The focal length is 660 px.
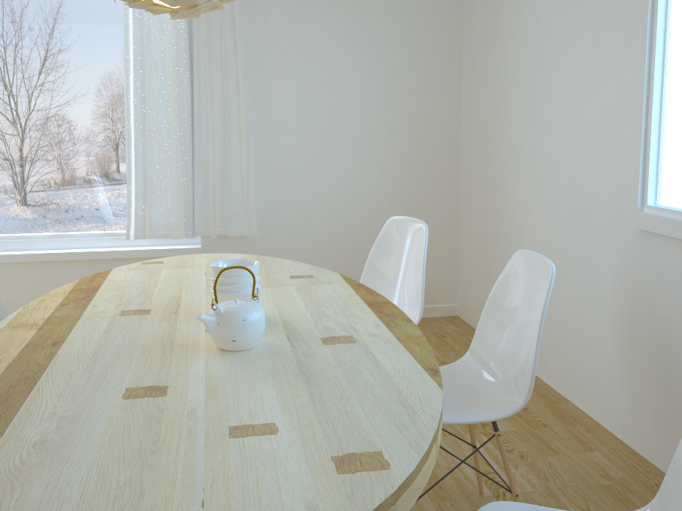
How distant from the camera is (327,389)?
4.78ft

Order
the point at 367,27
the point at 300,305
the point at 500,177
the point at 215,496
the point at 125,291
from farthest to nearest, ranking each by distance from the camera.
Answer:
the point at 367,27, the point at 500,177, the point at 125,291, the point at 300,305, the point at 215,496

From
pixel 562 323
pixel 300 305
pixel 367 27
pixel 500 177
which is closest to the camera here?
pixel 300 305

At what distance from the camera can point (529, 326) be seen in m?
2.03

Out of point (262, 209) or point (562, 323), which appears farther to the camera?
point (262, 209)

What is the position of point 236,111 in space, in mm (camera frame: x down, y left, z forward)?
(-878, 639, 3992)

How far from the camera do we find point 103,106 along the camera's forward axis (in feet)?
13.1

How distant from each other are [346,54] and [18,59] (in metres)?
1.97

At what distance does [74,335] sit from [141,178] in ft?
7.47

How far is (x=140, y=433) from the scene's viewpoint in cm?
126

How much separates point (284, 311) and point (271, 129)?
229cm

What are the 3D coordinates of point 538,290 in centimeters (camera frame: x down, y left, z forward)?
(10, -59, 202)

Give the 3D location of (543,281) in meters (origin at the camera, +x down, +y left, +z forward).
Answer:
(0.08, -0.60, 1.99)

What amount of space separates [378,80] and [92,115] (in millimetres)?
1787

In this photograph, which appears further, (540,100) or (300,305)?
(540,100)

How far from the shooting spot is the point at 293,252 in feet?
14.1

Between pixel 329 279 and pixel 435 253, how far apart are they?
2.12 metres

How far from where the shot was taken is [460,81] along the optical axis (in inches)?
169

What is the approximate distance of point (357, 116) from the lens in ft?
13.8

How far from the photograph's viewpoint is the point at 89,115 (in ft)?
13.0

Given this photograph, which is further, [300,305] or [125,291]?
[125,291]

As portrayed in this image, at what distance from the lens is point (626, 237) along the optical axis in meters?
2.69

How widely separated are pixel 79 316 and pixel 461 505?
1413 millimetres
